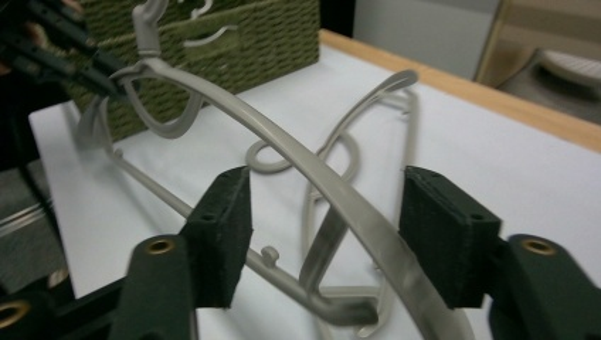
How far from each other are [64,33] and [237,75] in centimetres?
24.4

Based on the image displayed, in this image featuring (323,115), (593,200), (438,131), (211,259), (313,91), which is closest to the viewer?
(211,259)

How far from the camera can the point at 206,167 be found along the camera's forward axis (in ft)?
1.187

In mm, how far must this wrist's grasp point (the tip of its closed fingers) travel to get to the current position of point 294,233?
183

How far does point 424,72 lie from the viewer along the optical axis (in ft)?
1.730

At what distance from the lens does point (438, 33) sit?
140.0 cm

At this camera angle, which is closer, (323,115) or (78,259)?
(78,259)

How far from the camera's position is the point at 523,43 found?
120.8 cm

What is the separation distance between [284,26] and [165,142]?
0.252m

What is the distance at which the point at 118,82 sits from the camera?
25.7 cm

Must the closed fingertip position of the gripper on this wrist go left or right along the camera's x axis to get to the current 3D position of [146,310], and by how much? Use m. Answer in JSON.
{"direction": "left", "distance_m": 0.034}

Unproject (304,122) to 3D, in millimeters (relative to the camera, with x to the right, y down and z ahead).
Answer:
(6, -64, 416)

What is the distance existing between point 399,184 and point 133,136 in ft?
1.149

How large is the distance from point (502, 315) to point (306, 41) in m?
0.511

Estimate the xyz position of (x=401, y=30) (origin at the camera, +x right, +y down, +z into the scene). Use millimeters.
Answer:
(504, -689, 1515)

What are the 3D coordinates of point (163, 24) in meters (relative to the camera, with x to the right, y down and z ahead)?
(-0.265, -0.283, 0.596)

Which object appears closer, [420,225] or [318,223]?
[420,225]

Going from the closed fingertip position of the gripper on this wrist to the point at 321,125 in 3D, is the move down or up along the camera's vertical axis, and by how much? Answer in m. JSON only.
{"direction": "up", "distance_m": 0.066}

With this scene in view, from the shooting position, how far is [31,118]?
48.3 cm

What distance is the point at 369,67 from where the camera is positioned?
0.523 meters

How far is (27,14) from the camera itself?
0.238 m

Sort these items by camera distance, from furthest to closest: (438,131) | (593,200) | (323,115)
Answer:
(323,115) > (438,131) > (593,200)

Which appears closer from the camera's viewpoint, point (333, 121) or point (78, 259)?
point (78, 259)

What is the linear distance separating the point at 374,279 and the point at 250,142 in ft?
0.745

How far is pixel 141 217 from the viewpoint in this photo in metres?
0.313

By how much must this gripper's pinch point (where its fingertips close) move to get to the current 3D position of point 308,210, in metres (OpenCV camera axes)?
(-0.001, 0.033, 0.186)

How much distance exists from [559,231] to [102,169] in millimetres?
483
